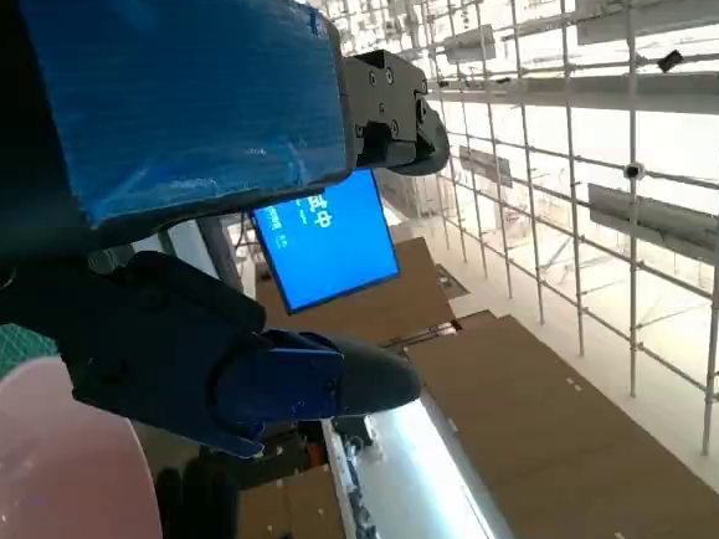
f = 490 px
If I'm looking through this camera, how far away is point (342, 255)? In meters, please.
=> Looks like 1.33 metres.
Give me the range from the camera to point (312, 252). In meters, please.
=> Approximately 1.30 metres.
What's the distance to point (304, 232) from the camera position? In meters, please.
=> The depth is 1.28 metres.
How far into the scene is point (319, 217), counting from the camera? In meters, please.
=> That's 1.28 metres.
